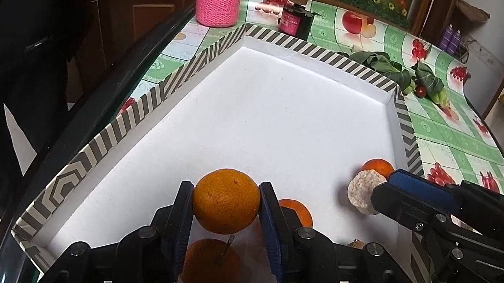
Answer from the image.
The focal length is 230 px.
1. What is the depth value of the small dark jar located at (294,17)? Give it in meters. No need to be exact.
0.35 m
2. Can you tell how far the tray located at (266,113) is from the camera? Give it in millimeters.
217 mm
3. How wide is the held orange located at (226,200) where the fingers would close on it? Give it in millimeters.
32 mm
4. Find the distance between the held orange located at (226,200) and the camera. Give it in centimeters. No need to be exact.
10 cm
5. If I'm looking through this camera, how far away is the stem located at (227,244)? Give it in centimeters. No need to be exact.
11 cm
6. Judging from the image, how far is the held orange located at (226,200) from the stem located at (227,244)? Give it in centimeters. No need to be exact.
3 cm
